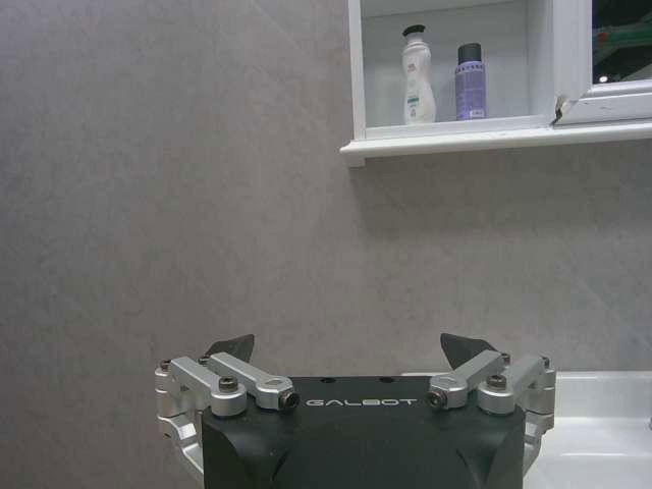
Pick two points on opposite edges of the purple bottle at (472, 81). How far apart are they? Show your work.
Actual span ≈ 4.2 cm
Opposite edges: (456, 81), (485, 81)
Apparent span = 485 - 456 = 29 px
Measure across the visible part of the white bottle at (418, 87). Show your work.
Actual span ≈ 14.2 cm
Opposite edges: (415, 26), (420, 122)
Apparent span = √((420 - 415)² + (122 - 26)²) = 96 px
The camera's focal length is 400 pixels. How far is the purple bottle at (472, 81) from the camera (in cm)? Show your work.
Distance from the camera = focal length · actual span / apparent span = 400 · 4.2 / 29 = 57.9 cm
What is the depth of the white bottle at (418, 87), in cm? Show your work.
Distance from the camera = focal length · actual span / apparent span = 400 · 14.2 / 96 = 59.2 cm
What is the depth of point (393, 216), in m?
0.69
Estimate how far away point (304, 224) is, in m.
0.71
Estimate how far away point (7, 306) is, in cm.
80.5
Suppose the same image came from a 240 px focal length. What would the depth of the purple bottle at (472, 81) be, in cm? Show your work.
Distance from the camera = focal length · actual span / apparent span = 240 · 4.2 / 29 = 34.8 cm
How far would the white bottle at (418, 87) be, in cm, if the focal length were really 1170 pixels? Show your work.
Distance from the camera = focal length · actual span / apparent span = 1170 · 14.2 / 96 = 173.1 cm
